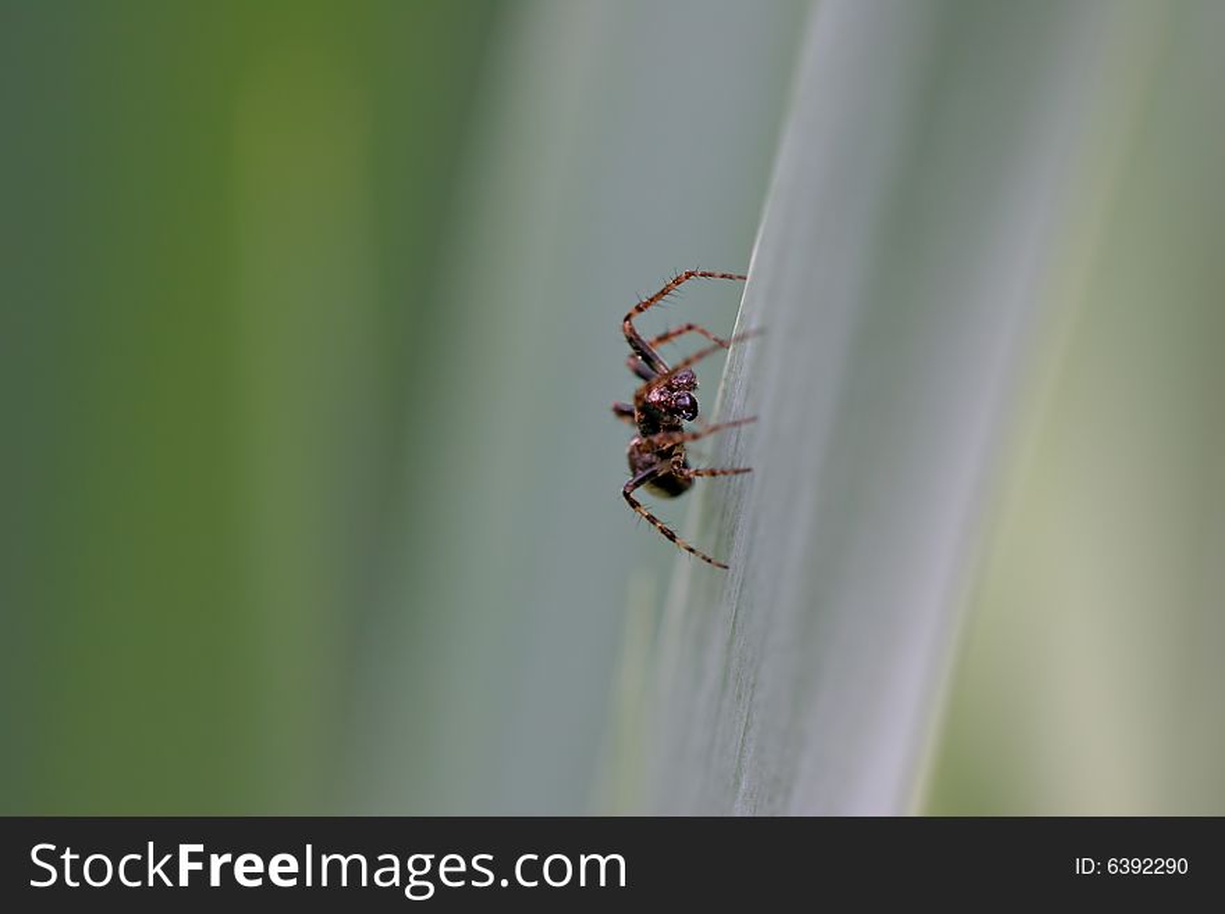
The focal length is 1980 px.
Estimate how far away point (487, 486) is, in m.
0.069
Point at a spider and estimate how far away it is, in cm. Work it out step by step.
Pixel: (668, 409)
Opposite edges: (663, 534), (677, 276)
Size in the image = √((677 − 663)² + (534 − 276)²) = 258 px
Physical size ≈ 1.1 cm
Distance from the camera = focal length × physical size / size in the image = 1980 × 1.1 / 258 = 8.4 cm
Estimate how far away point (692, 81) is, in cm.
6.5
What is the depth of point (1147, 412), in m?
0.060
